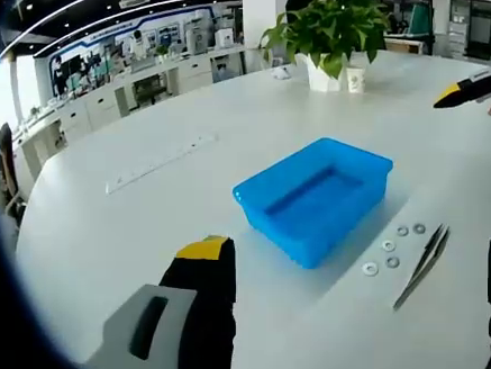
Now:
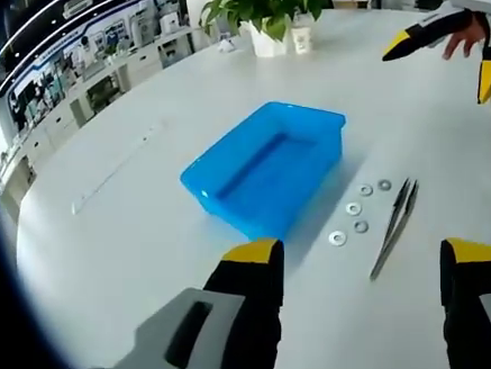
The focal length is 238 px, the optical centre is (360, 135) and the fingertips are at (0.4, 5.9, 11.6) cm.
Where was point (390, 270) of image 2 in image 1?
[412, 303]
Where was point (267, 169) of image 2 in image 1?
[314, 198]
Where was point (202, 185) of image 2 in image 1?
[253, 201]
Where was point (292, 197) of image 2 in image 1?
[337, 227]
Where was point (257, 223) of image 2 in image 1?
[299, 244]
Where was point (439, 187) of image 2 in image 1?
[468, 235]
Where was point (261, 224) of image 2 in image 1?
[302, 245]
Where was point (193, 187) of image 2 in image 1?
[244, 201]
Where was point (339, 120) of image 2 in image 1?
[387, 165]
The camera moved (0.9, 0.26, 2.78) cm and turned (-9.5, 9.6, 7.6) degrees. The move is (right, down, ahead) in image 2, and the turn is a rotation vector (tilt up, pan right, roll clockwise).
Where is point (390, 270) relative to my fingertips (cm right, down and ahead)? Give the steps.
Same point in image 1: (412, 303)
Lens distortion: too large to triangulate
Depth by eye ≈ 17.7 cm
Right of the camera ≈ 2.5 cm
Down from the camera ≈ 11.4 cm
Offset = (right, down, depth) − fingertips = (2.5, 11.4, 17.7) − (0.4, 5.9, 11.6) = (2.1, 5.5, 6.1) cm
Between the fingers? no
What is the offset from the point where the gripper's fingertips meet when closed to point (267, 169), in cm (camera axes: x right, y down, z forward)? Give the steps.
Same point in image 1: (314, 198)
Lens distortion: too large to triangulate
Depth by eye ≈ 27.4 cm
Right of the camera ≈ -11.4 cm
Down from the camera ≈ 4.1 cm
Offset = (right, down, depth) − fingertips = (-11.4, 4.1, 27.4) − (0.4, 5.9, 11.6) = (-11.8, -1.8, 15.8) cm
Between the fingers? no
